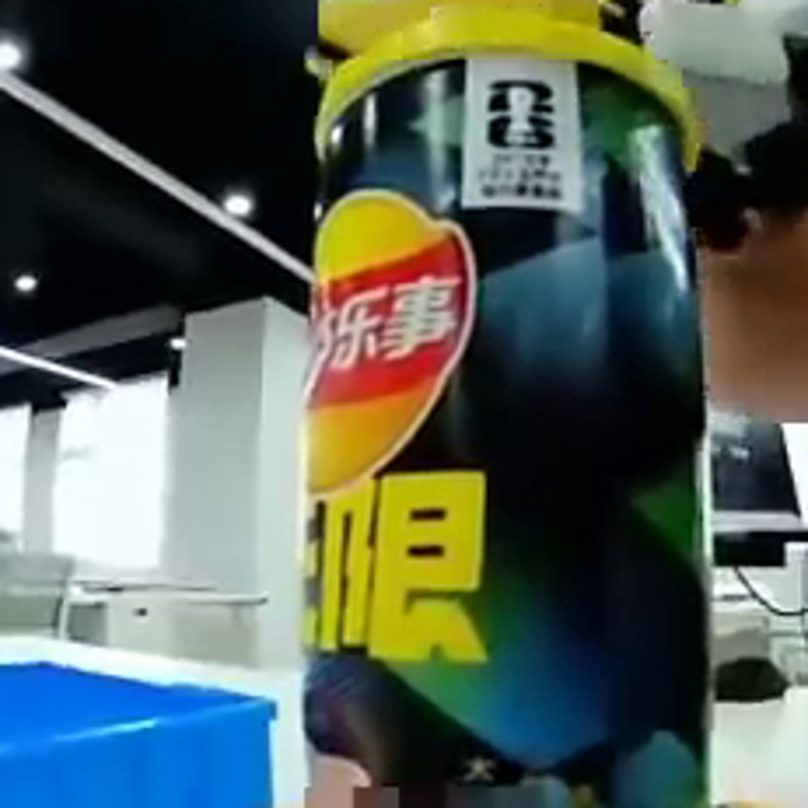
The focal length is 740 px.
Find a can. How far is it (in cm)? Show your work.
Position in the image: (505, 365)
Edge pixels: (306, 617), (708, 617)
Apparent span = 708 - 306 = 402 px
Actual span ≈ 5.3 cm
Distance = focal length * actual span / apparent span = 740 * 5.3 / 402 = 9.8 cm
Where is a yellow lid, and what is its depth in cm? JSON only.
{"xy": [505, 29], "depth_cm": 9.6}
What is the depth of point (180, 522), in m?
4.437
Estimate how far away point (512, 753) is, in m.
0.081
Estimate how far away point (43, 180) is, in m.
3.130
